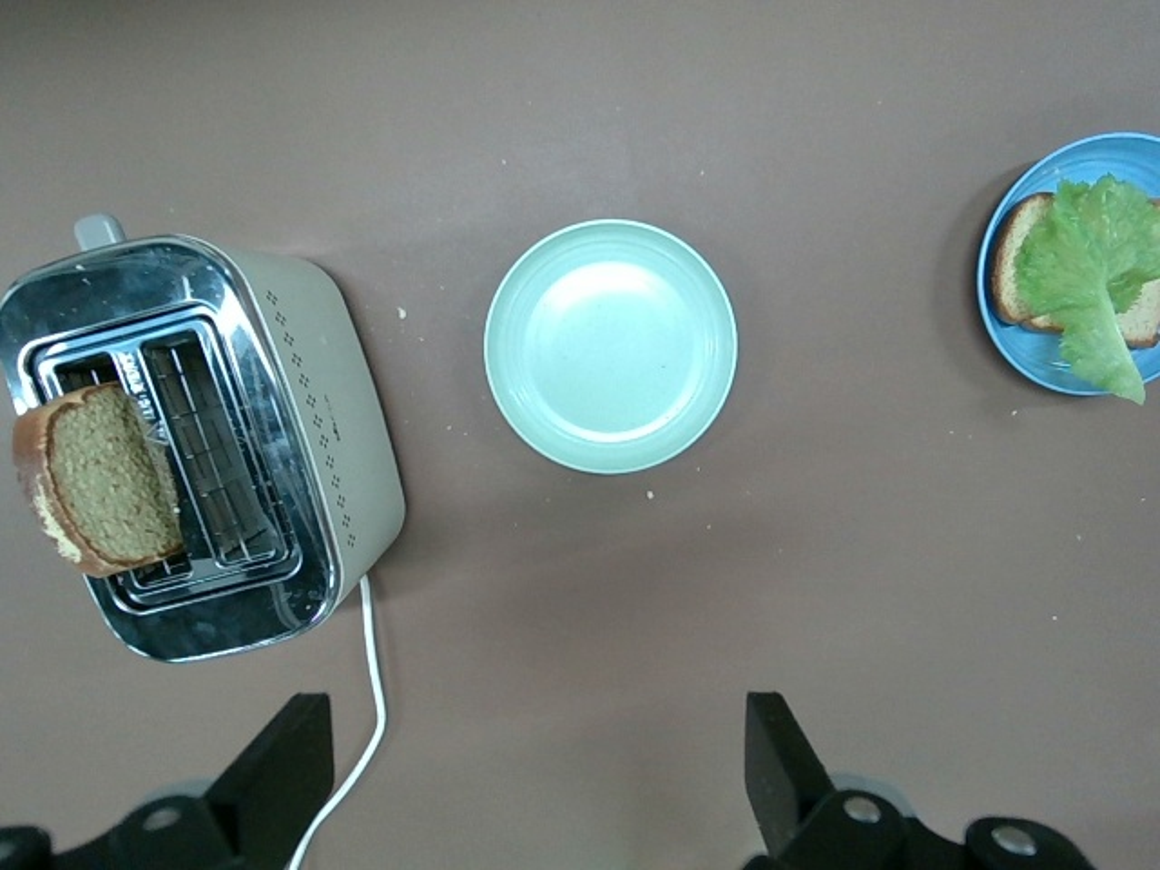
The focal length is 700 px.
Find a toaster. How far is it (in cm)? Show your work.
Pixel: (236, 352)
Edge pixels: (133, 240), (293, 635)
Size in the image = sqrt((293 - 133)**2 + (635 - 240)**2) = 426 px
Actual size ~ 24.4 cm
Depth = focal length * actual size / size in the image = 700 * 24.4 / 426 = 40.1 cm
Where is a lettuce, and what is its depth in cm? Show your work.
Pixel: (1084, 261)
Edge pixels: (1073, 373), (1098, 180)
Size in the image = sqrt((1098 - 1073)**2 + (373 - 180)**2) = 195 px
Actual size ~ 13.8 cm
Depth = focal length * actual size / size in the image = 700 * 13.8 / 195 = 49.5 cm
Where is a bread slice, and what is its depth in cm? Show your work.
Pixel: (98, 484)
Edge pixels: (60, 397), (135, 566)
Size in the image = sqrt((135 - 60)**2 + (566 - 397)**2) = 185 px
Actual size ~ 10.1 cm
Depth = focal length * actual size / size in the image = 700 * 10.1 / 185 = 38.2 cm
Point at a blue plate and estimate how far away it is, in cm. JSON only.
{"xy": [1126, 154], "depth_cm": 54.3}
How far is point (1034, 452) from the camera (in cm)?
59.0
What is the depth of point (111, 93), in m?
0.54
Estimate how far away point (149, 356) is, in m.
0.40
